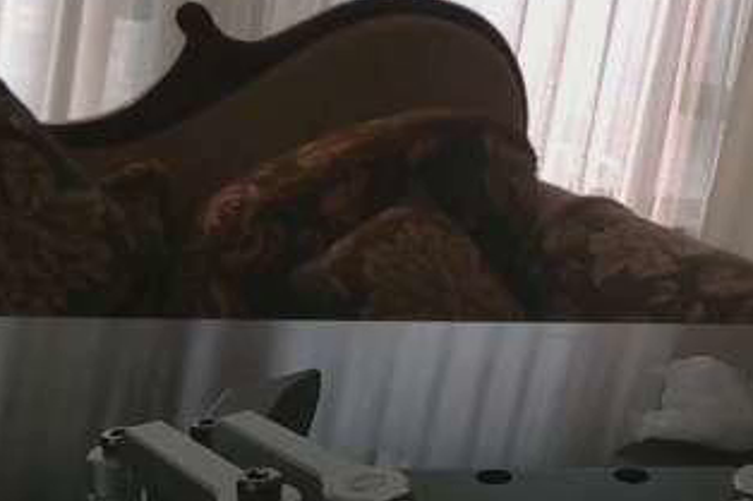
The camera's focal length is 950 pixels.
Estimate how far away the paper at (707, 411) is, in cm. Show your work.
Real size: about 5.0 cm
Opposite edges: (703, 444), (715, 361)
Apparent size = sqrt((715 - 703)^2 + (444 - 361)^2) = 84 px
Distance = focal length * real size / apparent size = 950 * 5.0 / 84 = 56.5 cm
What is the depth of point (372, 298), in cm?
155.4
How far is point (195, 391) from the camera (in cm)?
49.6
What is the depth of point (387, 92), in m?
1.925
